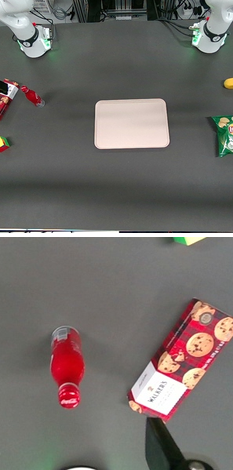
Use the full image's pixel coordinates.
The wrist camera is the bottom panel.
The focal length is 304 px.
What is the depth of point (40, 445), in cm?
65.3
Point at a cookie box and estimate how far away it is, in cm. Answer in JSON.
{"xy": [184, 359], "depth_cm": 54.4}
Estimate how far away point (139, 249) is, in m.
0.507
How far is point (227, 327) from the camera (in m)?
0.524
